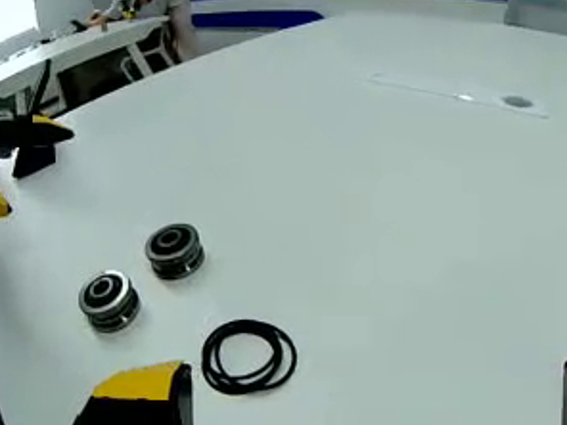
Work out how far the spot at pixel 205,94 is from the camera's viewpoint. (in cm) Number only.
61.3
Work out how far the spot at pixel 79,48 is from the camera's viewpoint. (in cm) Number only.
170.6
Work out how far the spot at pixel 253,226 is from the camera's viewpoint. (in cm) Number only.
31.3
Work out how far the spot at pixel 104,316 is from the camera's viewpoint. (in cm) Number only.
23.6
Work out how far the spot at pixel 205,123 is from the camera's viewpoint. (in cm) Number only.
51.1
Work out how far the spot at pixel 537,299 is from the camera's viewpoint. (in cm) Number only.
20.3
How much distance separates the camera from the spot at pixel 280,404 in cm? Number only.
18.8
